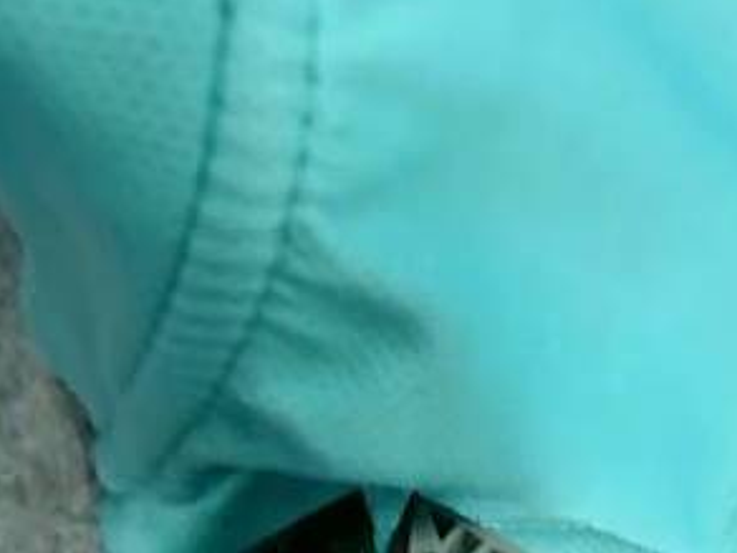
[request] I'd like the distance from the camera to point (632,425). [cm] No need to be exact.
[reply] The depth is 14 centimeters.
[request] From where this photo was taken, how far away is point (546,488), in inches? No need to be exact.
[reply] Around 5 inches.
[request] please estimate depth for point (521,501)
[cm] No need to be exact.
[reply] 14 centimeters.
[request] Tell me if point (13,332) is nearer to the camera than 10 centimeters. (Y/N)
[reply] N.
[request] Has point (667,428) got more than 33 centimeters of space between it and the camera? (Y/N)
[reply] N.
